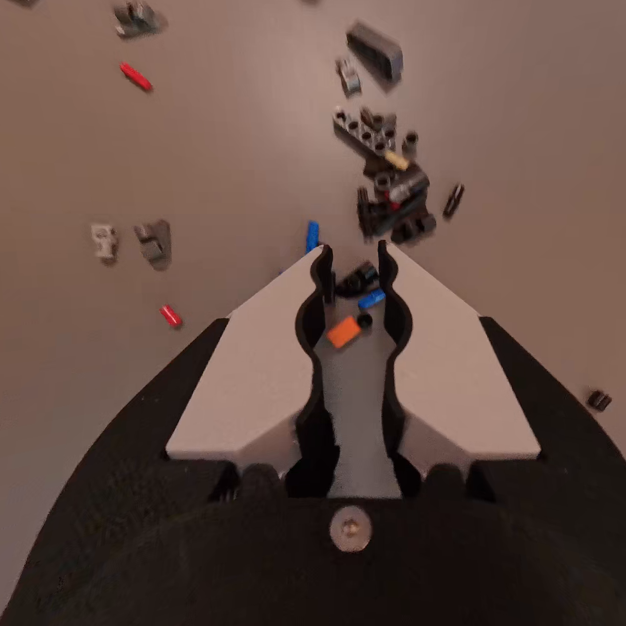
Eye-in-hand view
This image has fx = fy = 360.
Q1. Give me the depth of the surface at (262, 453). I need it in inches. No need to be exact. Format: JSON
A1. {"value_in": 3}

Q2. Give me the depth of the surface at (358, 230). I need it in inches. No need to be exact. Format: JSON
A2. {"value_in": 7}

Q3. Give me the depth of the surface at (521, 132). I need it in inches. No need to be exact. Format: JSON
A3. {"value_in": 6}

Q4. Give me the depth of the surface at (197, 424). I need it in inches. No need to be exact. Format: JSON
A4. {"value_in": 3}

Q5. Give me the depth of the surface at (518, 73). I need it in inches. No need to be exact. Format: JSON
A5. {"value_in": 6}

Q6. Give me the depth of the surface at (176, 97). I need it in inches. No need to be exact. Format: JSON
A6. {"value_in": 7}

